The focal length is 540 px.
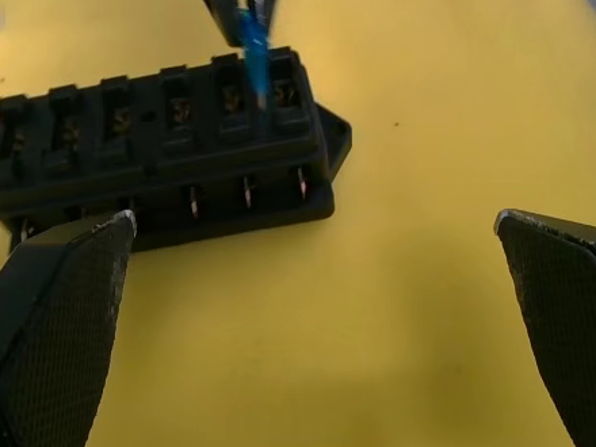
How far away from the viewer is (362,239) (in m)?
0.152

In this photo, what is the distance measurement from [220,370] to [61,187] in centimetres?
6.3

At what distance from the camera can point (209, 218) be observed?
0.489 ft

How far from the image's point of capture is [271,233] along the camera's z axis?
155 mm

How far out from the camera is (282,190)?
15.0cm

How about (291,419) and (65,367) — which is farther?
(291,419)

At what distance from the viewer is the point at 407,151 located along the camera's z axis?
0.537 feet

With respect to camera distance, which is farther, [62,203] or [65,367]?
[62,203]

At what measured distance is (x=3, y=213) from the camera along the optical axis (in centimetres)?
14.1

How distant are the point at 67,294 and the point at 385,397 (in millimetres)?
83

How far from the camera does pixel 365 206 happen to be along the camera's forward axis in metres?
0.157

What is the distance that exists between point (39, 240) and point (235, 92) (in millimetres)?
84

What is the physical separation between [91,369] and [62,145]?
8.7 cm

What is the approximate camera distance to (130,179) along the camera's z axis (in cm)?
13.9

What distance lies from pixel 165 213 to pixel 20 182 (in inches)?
1.56

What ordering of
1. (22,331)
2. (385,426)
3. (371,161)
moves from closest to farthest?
(22,331), (385,426), (371,161)

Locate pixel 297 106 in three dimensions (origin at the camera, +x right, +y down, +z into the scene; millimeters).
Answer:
(0, -32, 142)

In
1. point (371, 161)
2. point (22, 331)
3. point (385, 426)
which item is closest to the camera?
point (22, 331)

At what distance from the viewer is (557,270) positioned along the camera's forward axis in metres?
0.086

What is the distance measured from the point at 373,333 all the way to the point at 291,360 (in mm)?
21

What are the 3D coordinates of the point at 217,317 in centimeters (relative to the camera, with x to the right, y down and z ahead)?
(-2.2, 2.5, 14.3)

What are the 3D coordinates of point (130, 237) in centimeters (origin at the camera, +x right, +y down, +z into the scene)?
(-3.2, 0.3, 10.2)
